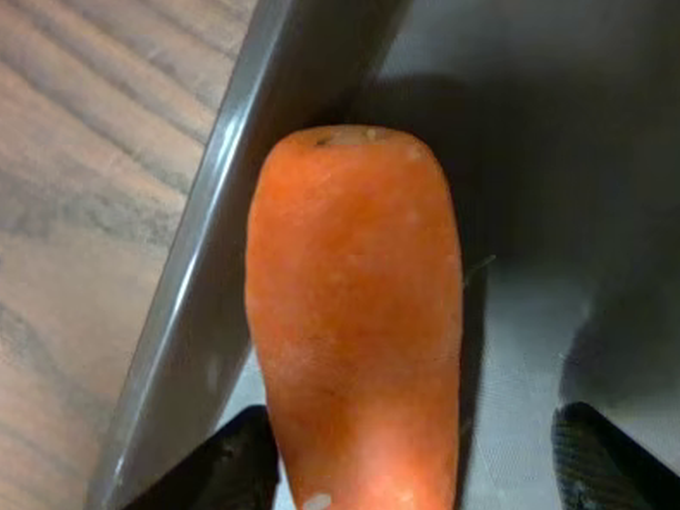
The point at (508, 400) further away than the point at (610, 180)?
Answer: yes
Estimate how far from the lens the point at (68, 162) is. [inches] No need to be exact. Leave out the unit.
Answer: 4
i need the depth for the point at (463, 386)
[inches] No need to be exact. Leave out the unit.
Answer: 4
Work out how far the point at (610, 180) is from the point at (271, 472). [inches] No need to be exact. Leave out the unit.
Answer: 3
Depth to the point at (494, 130), please. [inches] No need to be exact. Leave out the unit.
Answer: 3
